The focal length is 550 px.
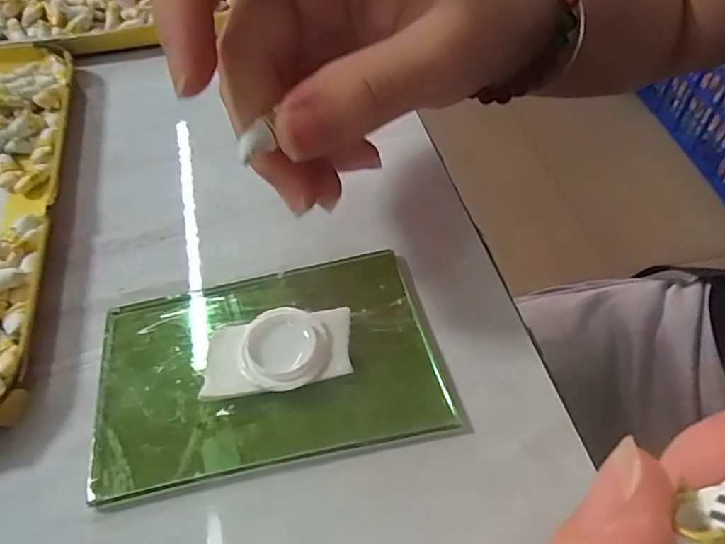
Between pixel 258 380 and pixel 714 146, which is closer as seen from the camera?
pixel 258 380

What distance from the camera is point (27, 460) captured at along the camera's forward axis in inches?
6.30

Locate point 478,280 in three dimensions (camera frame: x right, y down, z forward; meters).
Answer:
(0.042, 0.003, 0.198)

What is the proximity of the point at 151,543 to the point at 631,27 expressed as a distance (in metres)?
0.313

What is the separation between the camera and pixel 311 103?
139mm

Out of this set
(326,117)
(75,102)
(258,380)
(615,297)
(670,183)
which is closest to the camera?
(326,117)

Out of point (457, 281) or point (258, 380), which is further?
point (457, 281)

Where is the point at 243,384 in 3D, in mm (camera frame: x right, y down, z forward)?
(-36, 34, 167)

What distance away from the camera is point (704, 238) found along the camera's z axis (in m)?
1.202

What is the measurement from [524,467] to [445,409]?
27mm

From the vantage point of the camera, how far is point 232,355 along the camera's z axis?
0.173 m

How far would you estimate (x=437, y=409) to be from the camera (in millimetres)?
165

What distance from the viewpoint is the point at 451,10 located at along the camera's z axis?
15.1 cm

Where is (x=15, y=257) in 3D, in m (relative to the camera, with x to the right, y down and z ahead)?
(-0.122, -0.005, 0.192)

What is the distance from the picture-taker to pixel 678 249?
3.988 ft

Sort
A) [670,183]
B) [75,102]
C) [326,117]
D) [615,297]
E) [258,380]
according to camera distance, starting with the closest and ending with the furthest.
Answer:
1. [326,117]
2. [258,380]
3. [75,102]
4. [615,297]
5. [670,183]

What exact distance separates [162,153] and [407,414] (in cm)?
15.8

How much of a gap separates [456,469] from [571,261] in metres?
1.175

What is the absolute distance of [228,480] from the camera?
0.156 meters

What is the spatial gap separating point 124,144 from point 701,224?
1.262 m

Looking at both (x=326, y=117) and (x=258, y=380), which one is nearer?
(x=326, y=117)

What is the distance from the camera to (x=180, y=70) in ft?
0.426

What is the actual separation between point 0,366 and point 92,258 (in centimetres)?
5.2
